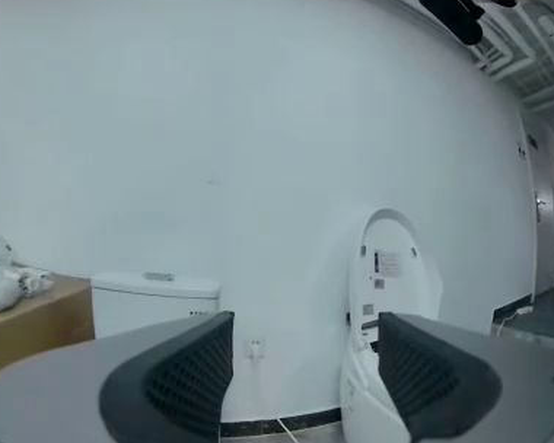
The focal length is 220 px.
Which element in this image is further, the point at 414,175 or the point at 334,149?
the point at 414,175

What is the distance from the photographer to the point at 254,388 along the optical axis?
765 millimetres

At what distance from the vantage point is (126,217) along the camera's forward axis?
72.0cm

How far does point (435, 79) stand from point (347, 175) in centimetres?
110.3

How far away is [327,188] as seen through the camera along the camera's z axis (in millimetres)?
872

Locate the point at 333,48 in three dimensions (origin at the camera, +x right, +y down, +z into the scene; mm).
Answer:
(269, -904, 931)

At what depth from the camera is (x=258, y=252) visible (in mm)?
803

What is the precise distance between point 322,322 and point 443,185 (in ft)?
3.265

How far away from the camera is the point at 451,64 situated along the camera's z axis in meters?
1.167

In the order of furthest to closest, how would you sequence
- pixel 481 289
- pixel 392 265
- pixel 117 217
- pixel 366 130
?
pixel 481 289, pixel 366 130, pixel 392 265, pixel 117 217

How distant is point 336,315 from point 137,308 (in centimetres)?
70.2

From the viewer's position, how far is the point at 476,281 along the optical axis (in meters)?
1.047

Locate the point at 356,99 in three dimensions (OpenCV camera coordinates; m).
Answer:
(0.376, -0.597, 0.934)

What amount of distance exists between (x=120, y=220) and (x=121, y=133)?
0.328 m

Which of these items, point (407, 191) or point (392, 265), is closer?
point (392, 265)

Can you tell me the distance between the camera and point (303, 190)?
85.2 cm

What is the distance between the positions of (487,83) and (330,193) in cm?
216.1

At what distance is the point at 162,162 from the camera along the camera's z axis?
75.4 centimetres

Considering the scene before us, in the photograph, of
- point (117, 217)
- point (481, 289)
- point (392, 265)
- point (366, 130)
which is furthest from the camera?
point (481, 289)

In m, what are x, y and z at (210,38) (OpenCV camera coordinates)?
(-0.326, -0.817, 0.809)

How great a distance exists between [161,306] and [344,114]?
1.015 m

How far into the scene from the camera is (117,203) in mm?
716

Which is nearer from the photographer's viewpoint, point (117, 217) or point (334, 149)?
point (117, 217)
